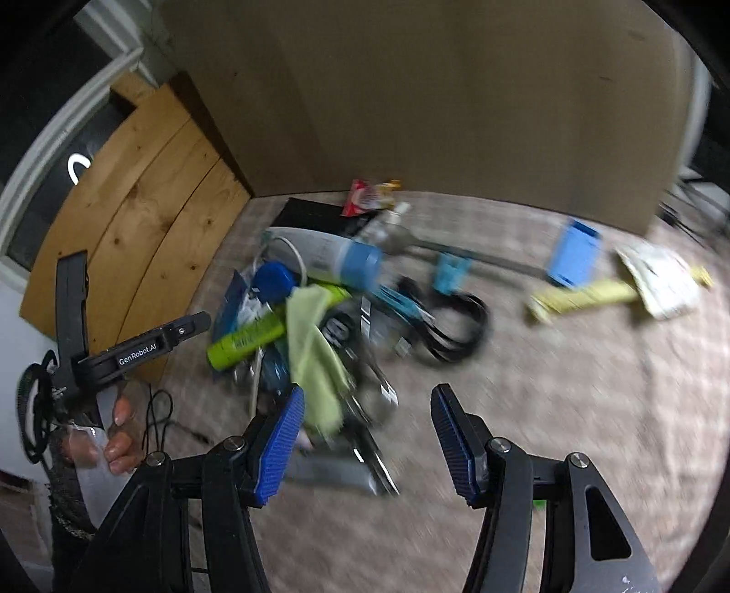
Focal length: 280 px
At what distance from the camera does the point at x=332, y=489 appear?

19.5 cm.

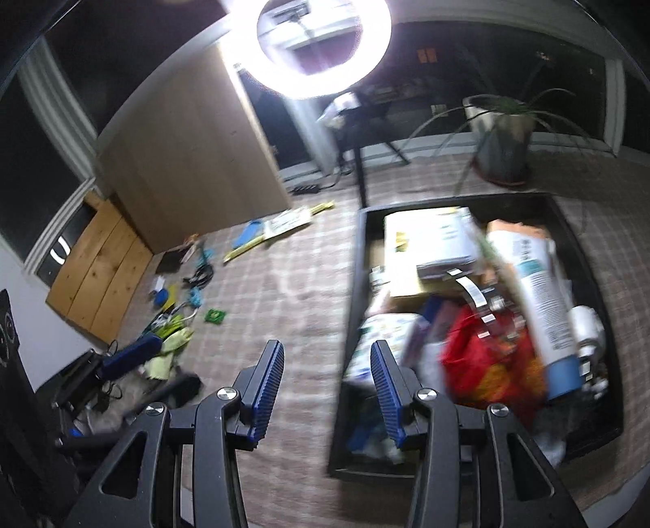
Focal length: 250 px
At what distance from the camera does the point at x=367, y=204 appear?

43.2 cm.

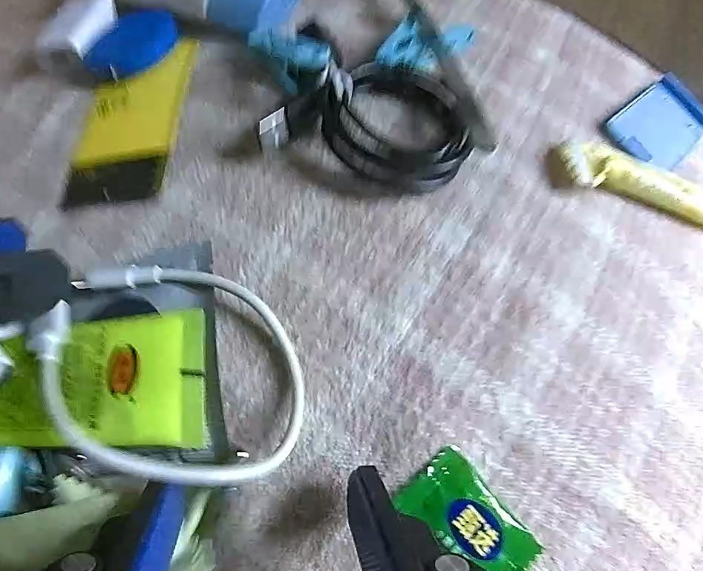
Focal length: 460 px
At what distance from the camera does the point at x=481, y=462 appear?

12.8 cm.

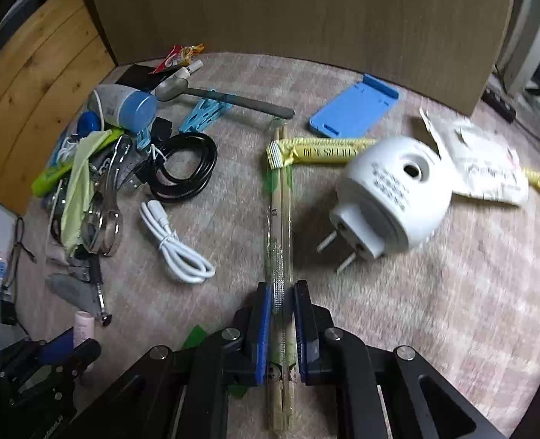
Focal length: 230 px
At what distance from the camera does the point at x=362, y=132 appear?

14.5 cm.

